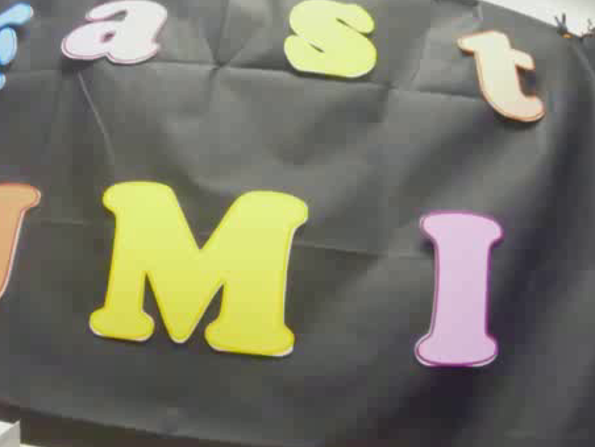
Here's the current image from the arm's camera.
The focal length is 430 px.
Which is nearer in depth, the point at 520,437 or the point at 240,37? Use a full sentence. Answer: In this photo, of the point at 520,437 and the point at 240,37, the one closer to the camera is the point at 520,437.
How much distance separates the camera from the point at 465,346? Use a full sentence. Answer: In this image, the depth of the point at 465,346 is roughly 70.6 centimetres.
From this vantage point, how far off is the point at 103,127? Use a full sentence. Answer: The point at 103,127 has a depth from the camera of 76.9 centimetres.
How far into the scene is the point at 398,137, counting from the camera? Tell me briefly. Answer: The point at 398,137 sits 81.2 centimetres from the camera.
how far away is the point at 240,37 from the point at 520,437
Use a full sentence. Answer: From the point at 520,437 to the point at 240,37 it is 106.1 centimetres.
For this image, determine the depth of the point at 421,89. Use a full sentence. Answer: The point at 421,89 has a depth from the camera of 84.5 centimetres.
